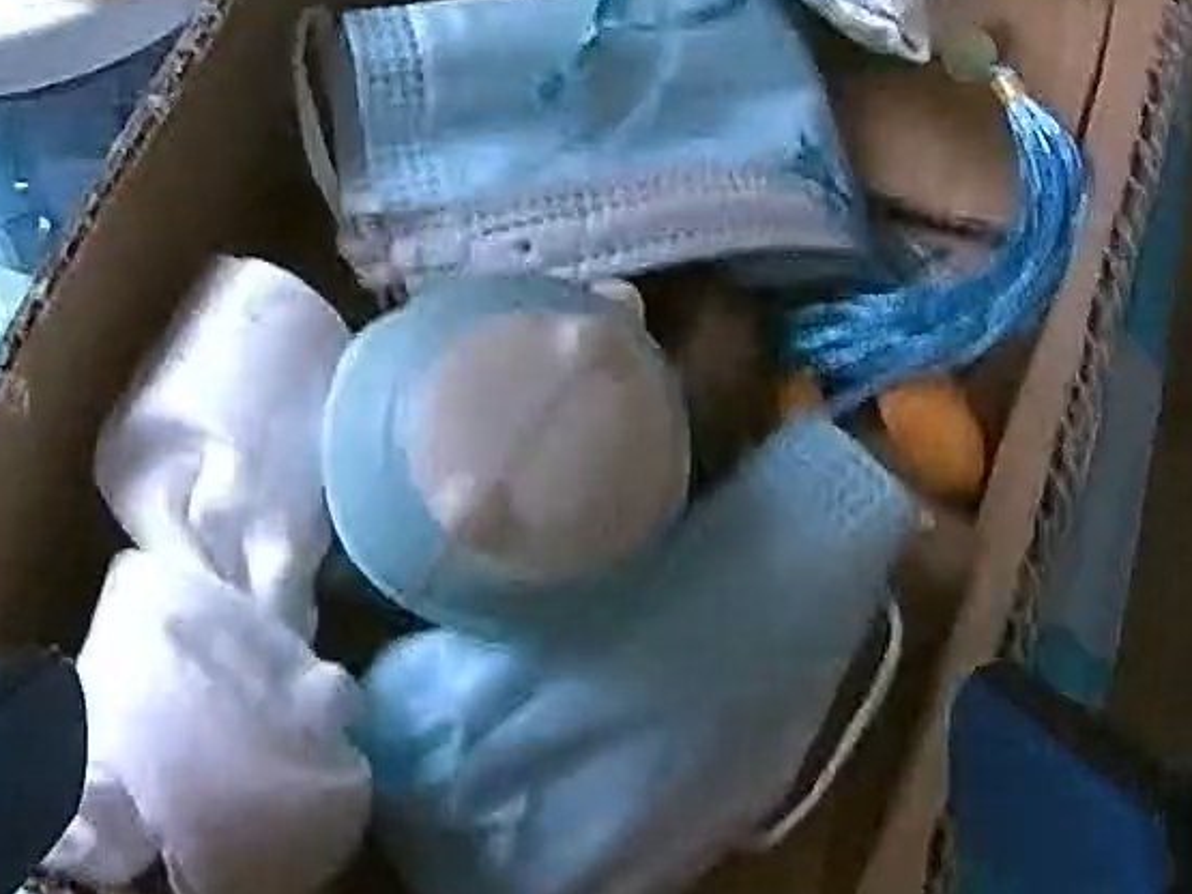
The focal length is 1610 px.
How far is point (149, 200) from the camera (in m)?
0.217
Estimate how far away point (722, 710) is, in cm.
20.1
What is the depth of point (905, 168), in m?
0.269
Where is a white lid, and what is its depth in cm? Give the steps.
Location: (548, 422)
Edges: (409, 468), (684, 422)
Size in pixels = sqrt((684 - 409)**2 + (468 - 422)**2) = 279 px
Real size ~ 3.3 cm
Depth = focal length * real size / size in pixels = 1610 * 3.3 / 279 = 19.0 cm
